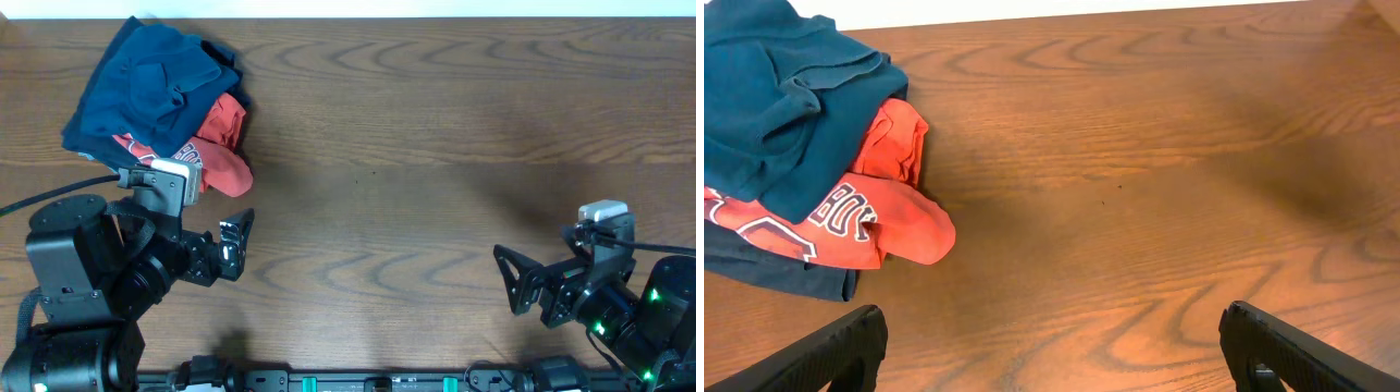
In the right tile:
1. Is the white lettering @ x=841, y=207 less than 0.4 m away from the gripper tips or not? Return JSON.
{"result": true}
